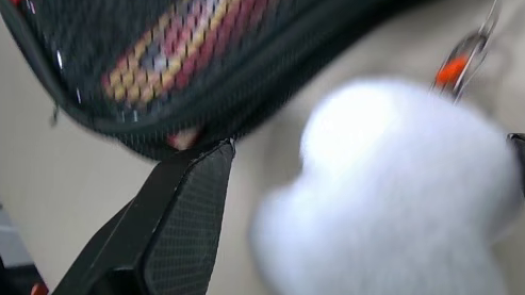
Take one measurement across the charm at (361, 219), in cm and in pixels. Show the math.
Real span ≈ 5.6 cm
Edges: (259, 205), (499, 239)
Span in pixels = √((499 − 259)² + (239 − 205)²) = 242 px
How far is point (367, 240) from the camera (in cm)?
8.2
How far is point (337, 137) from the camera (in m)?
0.092
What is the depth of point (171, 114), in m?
0.112
